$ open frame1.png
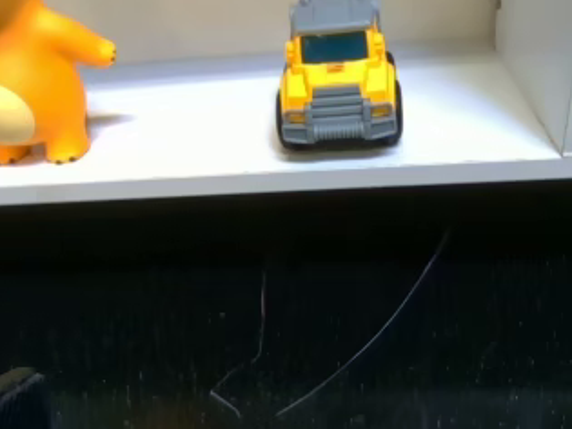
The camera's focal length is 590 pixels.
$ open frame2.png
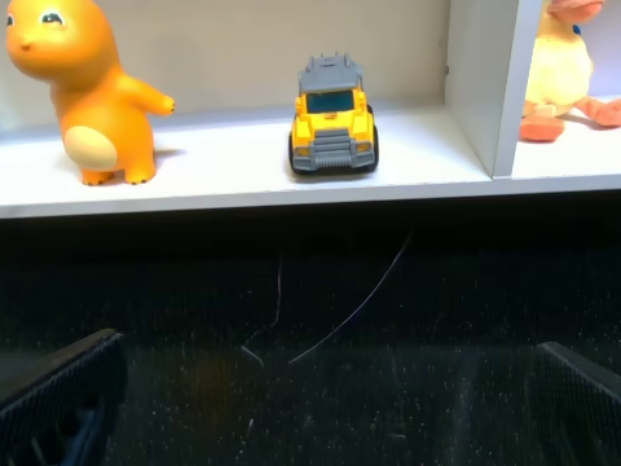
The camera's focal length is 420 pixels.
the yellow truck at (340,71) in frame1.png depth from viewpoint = 28 cm.
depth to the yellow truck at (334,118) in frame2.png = 28 cm.
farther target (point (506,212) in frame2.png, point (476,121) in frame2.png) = Point (506,212) in frame2.png.
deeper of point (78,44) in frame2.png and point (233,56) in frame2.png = Point (233,56) in frame2.png.
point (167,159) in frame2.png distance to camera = 37 cm.
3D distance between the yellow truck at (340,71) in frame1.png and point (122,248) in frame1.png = 22 cm.
